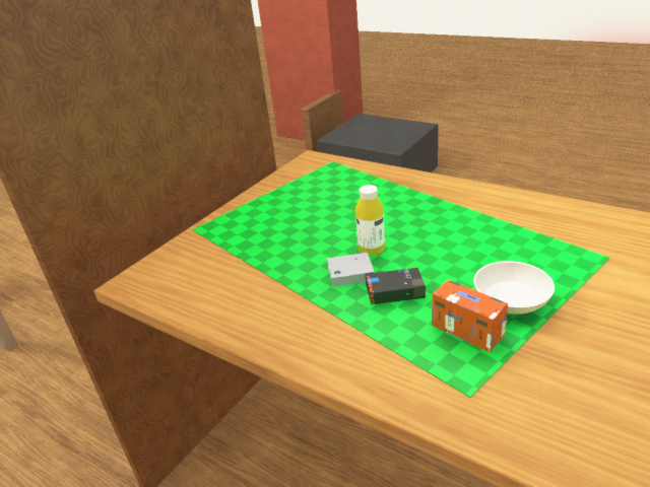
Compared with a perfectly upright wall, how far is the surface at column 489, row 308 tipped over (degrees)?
90
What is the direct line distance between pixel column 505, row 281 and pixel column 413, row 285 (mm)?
148
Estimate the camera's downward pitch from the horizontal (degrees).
32
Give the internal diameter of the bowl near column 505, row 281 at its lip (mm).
110
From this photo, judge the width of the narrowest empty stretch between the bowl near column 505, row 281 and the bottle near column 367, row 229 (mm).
187
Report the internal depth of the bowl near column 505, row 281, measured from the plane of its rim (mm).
26
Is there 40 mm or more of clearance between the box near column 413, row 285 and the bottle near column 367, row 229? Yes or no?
Yes
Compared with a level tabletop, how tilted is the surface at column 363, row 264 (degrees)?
0
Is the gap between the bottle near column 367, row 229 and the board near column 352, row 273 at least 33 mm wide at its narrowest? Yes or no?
No
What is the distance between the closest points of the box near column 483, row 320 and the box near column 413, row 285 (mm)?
44
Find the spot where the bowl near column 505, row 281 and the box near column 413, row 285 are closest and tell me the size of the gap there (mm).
73
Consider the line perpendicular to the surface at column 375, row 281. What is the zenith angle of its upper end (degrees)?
0
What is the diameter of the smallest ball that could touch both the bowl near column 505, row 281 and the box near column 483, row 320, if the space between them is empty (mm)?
22
